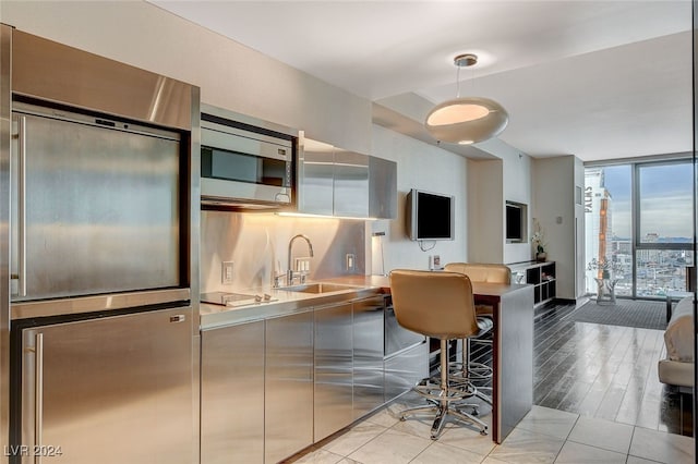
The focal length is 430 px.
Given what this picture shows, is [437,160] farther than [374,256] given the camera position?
Yes

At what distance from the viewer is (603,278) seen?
8.20m

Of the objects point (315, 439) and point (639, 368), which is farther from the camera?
point (639, 368)

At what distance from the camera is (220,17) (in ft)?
7.82

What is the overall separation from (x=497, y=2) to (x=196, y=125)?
162cm

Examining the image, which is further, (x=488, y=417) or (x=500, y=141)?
(x=500, y=141)

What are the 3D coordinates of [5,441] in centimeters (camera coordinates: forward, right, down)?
(133, -105, 64)

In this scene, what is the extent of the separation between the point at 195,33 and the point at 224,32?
170 mm

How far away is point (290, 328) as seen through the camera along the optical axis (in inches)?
91.3

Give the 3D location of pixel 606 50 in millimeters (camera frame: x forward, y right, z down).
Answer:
(3510, 2096, -1475)

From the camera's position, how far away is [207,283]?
2.52 m

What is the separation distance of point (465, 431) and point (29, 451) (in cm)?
235

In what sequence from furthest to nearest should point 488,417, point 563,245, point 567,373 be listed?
point 563,245 > point 567,373 > point 488,417

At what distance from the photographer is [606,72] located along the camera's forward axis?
13.1 ft

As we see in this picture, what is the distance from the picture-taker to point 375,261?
4.44 metres

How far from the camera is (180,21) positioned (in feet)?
7.81

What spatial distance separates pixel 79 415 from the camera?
58.6 inches

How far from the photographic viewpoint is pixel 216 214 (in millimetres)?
2586

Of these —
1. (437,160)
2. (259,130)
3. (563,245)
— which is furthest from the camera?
(563,245)

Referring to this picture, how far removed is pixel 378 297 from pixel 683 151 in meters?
7.75

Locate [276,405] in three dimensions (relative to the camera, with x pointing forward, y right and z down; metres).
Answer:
(2.25, -0.38, 0.91)

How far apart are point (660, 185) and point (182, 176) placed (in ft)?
30.8

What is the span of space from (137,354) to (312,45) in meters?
2.05
